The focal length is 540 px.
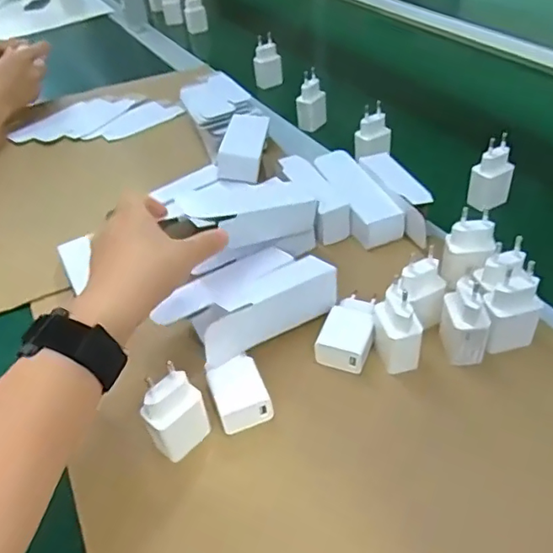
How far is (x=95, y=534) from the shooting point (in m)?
0.358

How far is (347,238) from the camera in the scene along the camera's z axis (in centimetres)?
56.7

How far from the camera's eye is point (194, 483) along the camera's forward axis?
14.91 inches

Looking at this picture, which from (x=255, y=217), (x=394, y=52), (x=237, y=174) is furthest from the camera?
(x=394, y=52)

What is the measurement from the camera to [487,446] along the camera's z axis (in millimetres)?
412

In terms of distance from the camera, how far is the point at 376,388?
43.6 centimetres

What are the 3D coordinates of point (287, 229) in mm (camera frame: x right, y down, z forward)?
(10, -45, 526)

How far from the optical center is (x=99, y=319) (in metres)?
0.346

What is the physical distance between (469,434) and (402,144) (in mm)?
1055

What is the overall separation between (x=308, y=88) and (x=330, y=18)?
67.2 cm

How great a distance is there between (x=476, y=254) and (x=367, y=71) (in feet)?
3.283

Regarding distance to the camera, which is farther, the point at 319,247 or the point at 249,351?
the point at 319,247

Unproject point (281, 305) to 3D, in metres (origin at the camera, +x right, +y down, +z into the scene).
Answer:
(0.004, 0.024, 0.443)

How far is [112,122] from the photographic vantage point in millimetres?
814

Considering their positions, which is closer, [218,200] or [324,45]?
[218,200]

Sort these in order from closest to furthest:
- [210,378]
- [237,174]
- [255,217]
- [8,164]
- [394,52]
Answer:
[210,378], [255,217], [237,174], [8,164], [394,52]

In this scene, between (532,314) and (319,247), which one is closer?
(532,314)

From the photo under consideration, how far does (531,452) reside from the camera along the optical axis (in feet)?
1.317

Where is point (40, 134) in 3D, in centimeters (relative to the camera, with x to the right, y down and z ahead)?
(-34.8, -21.0, 80.4)

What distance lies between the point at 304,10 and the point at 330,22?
0.130m

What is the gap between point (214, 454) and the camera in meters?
0.393

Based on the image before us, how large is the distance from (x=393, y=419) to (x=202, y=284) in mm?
198

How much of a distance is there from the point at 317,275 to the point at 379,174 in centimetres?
17.8
